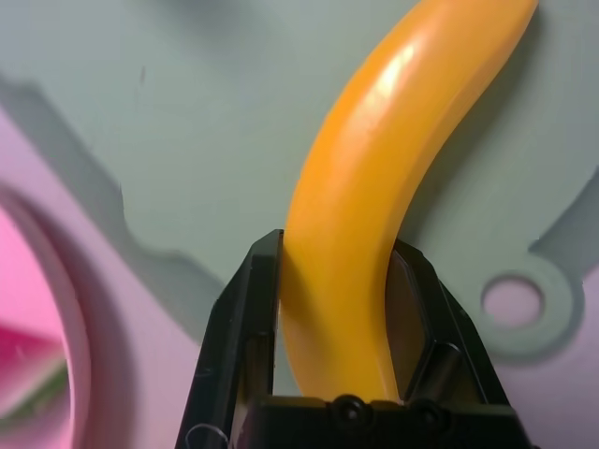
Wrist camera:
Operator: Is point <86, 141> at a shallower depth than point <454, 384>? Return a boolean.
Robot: false
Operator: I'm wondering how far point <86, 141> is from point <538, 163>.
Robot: Looks like 18.8 cm.
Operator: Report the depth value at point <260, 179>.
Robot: Depth: 15.4 cm.
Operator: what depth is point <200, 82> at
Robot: Its depth is about 15.5 cm.
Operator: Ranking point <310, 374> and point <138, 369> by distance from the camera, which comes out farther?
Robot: Point <138, 369> is deeper.
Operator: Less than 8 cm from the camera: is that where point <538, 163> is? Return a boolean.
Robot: false
